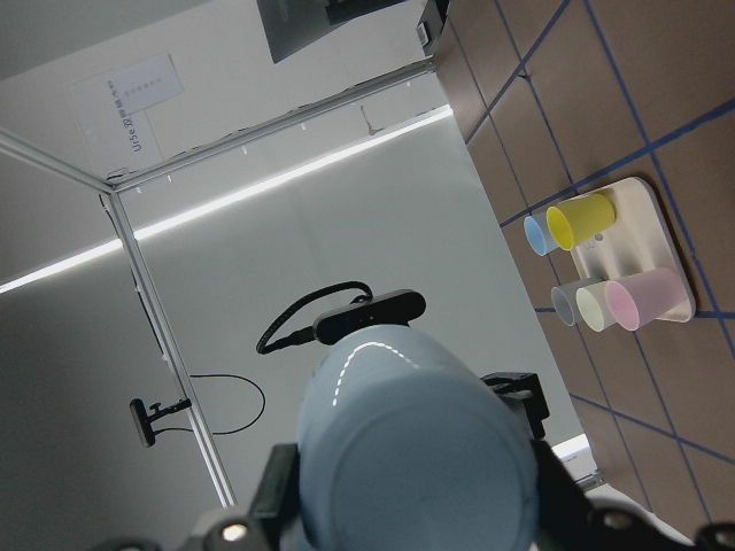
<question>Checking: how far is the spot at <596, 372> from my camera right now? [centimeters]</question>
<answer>around 116.7 centimeters</answer>
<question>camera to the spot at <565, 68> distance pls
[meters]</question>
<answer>around 0.821 meters</answer>
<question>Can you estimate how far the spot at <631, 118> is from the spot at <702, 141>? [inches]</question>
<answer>around 4.9 inches</answer>
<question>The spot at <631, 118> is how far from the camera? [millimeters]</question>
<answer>around 715 millimeters</answer>
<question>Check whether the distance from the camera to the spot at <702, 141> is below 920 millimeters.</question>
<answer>yes</answer>
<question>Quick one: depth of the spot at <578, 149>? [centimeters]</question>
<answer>around 87.6 centimeters</answer>
